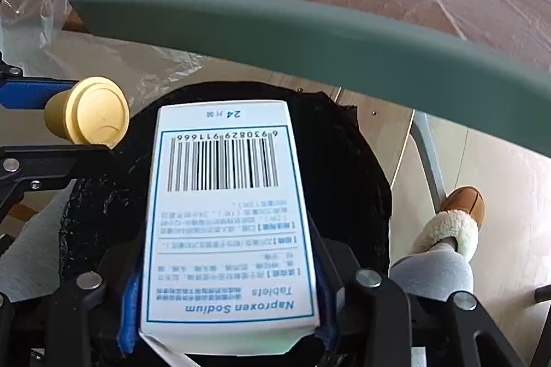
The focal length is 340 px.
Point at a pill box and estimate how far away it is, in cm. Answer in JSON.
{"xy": [229, 222], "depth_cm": 8.9}
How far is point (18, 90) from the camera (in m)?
0.154
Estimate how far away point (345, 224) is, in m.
0.190
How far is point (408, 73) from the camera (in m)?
0.116
